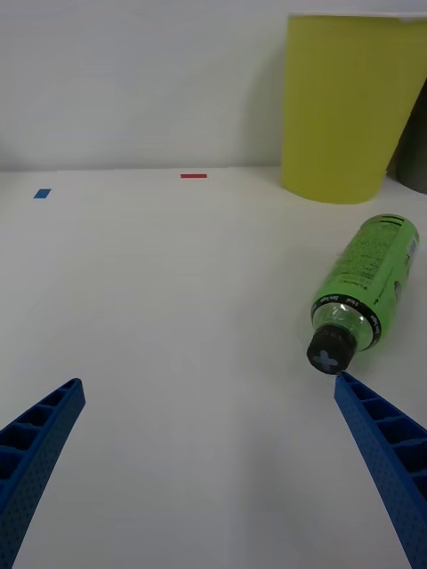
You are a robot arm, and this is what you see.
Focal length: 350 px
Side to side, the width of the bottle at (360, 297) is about 6 cm.
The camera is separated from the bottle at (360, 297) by 26 cm.
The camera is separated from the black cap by 25 cm.
